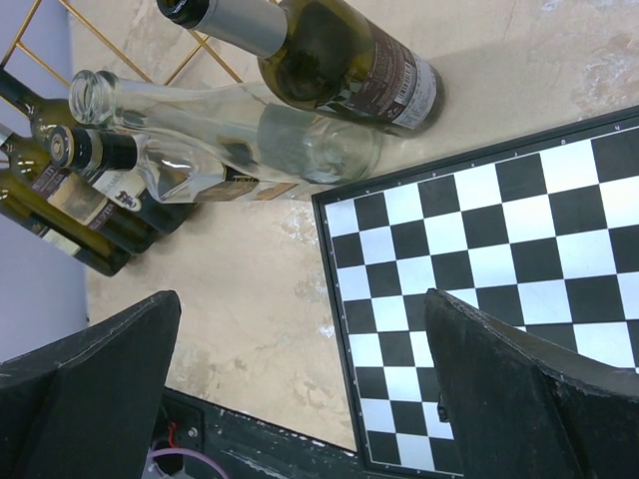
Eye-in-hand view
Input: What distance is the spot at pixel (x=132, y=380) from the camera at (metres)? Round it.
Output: 0.12 metres
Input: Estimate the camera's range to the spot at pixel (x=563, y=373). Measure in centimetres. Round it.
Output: 8 centimetres
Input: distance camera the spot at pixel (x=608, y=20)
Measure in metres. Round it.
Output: 0.35 metres
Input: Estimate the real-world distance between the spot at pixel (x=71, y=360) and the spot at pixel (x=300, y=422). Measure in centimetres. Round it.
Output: 50 centimetres
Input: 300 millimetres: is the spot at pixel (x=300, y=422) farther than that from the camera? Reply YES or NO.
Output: YES
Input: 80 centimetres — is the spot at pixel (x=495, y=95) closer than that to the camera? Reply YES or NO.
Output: YES
